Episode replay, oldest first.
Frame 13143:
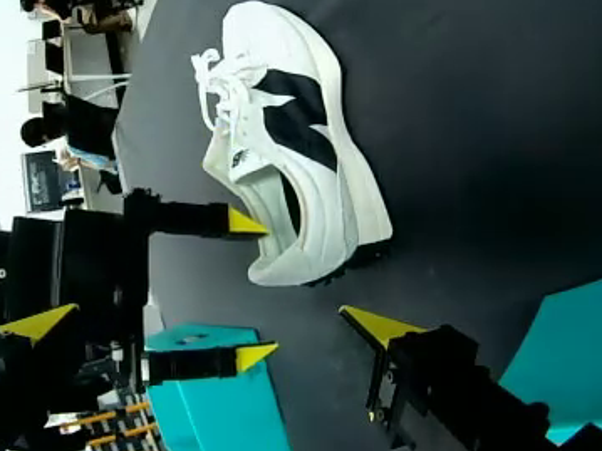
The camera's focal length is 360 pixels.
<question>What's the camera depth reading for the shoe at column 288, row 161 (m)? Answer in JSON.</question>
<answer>{"value_m": 0.265}</answer>
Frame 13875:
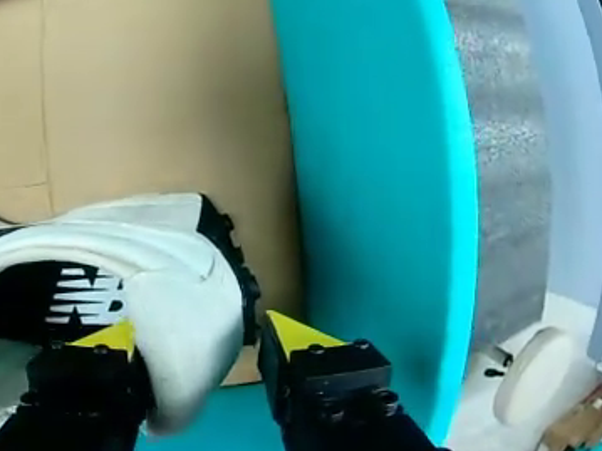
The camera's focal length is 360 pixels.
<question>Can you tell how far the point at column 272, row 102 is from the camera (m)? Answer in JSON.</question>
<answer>{"value_m": 0.192}</answer>
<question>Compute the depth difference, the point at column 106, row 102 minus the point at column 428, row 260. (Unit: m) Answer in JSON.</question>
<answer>{"value_m": 0.075}</answer>
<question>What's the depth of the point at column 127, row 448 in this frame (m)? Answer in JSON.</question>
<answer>{"value_m": 0.066}</answer>
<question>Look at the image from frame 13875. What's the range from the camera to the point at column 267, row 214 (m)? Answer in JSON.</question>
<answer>{"value_m": 0.200}</answer>
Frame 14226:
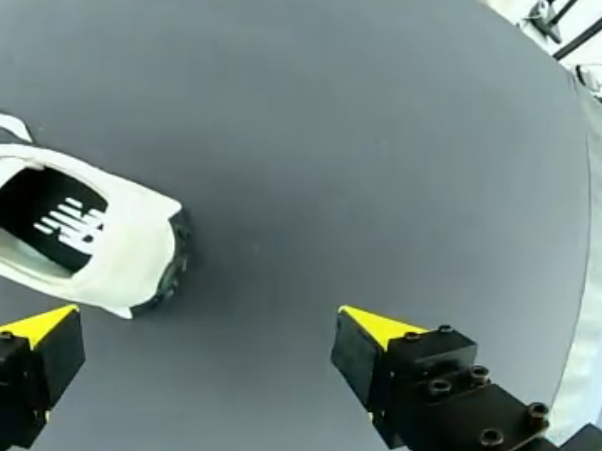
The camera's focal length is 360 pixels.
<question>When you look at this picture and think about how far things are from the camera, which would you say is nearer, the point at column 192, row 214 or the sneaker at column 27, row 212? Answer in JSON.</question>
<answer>{"value": "sneaker at column 27, row 212"}</answer>
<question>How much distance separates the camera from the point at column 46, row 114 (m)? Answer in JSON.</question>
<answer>{"value_m": 0.220}</answer>
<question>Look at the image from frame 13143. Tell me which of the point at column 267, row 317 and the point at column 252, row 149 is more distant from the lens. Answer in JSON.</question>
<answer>{"value": "point at column 267, row 317"}</answer>
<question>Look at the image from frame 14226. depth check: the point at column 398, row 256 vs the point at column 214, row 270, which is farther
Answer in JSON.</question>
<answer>{"value": "point at column 398, row 256"}</answer>
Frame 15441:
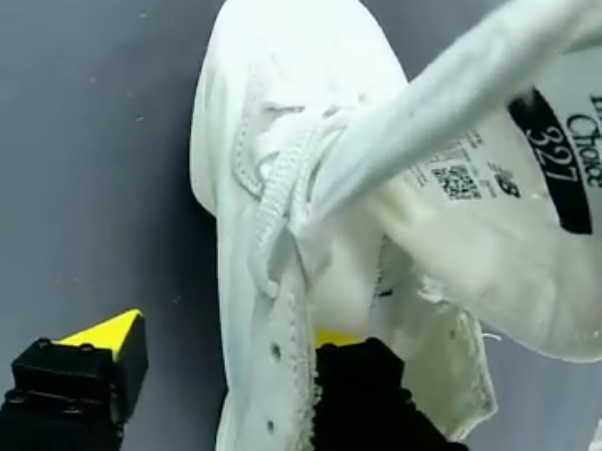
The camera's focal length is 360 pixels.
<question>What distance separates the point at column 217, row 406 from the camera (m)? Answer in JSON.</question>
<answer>{"value_m": 0.170}</answer>
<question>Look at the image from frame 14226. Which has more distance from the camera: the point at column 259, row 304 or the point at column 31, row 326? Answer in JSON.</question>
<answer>{"value": "point at column 259, row 304"}</answer>
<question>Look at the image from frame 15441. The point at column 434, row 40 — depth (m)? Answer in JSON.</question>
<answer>{"value_m": 0.208}</answer>
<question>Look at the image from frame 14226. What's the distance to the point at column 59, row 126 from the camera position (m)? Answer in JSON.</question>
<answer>{"value_m": 0.223}</answer>
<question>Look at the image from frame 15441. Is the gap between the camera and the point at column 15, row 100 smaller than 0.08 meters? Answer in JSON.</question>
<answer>{"value": false}</answer>
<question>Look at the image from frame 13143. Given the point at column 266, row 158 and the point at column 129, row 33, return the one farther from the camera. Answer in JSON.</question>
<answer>{"value": "point at column 129, row 33"}</answer>
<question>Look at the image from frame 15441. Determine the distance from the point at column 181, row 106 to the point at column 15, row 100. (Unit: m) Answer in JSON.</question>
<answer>{"value_m": 0.102}</answer>
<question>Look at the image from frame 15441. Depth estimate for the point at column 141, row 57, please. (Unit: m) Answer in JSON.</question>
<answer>{"value_m": 0.162}</answer>
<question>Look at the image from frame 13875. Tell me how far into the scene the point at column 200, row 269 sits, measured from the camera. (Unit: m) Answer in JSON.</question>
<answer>{"value_m": 0.110}</answer>
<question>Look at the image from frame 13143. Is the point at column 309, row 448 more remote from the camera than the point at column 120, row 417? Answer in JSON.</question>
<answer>{"value": false}</answer>
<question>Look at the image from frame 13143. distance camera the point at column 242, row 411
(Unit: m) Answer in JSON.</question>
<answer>{"value_m": 0.484}</answer>
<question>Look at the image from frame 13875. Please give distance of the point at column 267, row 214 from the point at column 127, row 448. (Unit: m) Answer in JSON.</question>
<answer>{"value_m": 0.149}</answer>
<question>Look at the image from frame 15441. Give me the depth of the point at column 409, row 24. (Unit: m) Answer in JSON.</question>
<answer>{"value_m": 0.204}</answer>
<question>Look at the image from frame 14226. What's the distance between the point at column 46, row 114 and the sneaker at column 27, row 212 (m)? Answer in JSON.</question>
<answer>{"value_m": 0.094}</answer>
